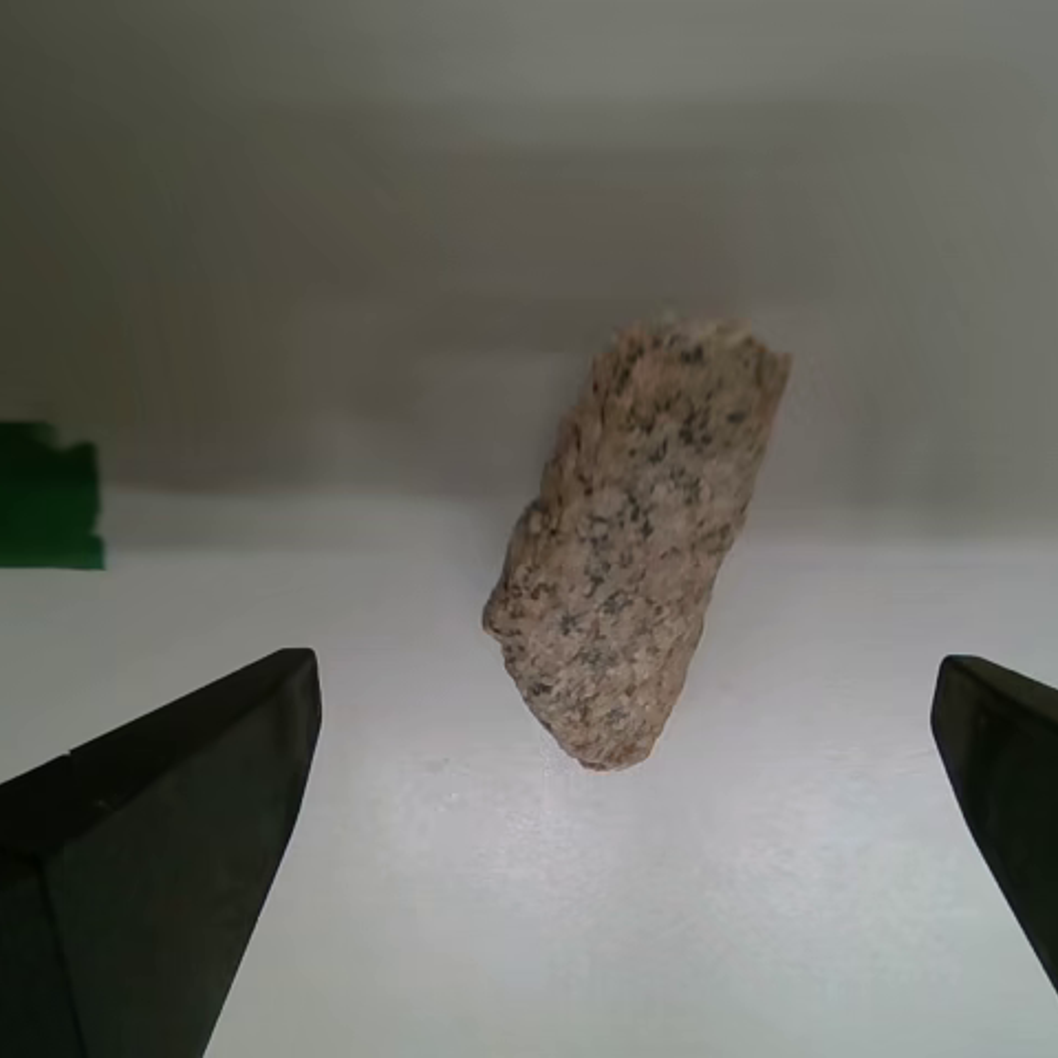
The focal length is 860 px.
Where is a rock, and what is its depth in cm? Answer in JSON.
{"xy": [596, 607], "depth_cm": 11.0}
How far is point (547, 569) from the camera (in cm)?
10.4
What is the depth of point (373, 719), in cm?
14.9
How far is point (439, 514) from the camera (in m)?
0.140
